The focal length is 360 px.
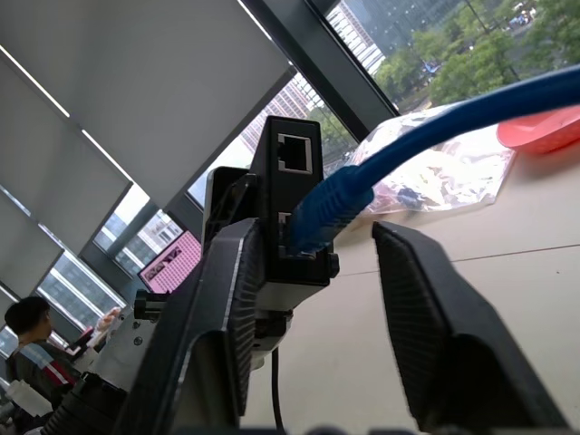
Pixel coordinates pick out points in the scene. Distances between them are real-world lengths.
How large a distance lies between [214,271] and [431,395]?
5.2 centimetres

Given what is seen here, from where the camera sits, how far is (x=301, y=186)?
125 millimetres

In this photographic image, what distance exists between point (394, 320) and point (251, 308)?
3.4cm

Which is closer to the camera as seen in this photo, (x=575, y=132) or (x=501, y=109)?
(x=501, y=109)

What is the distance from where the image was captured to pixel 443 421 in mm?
75

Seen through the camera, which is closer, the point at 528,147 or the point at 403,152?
the point at 403,152

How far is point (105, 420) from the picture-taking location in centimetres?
21.1

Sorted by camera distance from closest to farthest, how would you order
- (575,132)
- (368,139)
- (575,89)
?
(575,89) → (575,132) → (368,139)

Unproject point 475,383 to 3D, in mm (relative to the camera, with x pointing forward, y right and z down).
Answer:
(69, 37, 32)

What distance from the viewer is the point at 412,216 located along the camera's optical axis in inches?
21.61

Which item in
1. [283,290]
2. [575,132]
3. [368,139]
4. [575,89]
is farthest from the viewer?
[368,139]

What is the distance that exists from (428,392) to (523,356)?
0.020 metres

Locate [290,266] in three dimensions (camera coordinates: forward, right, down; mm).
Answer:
(112, 2, 16)

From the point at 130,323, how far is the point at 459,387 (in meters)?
0.217

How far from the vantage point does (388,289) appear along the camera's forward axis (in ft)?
0.289

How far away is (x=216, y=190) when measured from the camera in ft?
0.697

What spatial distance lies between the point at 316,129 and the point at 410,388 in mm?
94

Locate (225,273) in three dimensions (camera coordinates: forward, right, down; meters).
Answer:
(0.071, -0.012, 0.011)

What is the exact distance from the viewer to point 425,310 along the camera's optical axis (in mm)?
69

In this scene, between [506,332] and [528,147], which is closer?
[506,332]

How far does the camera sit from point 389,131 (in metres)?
0.670

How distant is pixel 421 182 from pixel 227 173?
1.316 feet

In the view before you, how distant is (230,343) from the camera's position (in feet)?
0.208
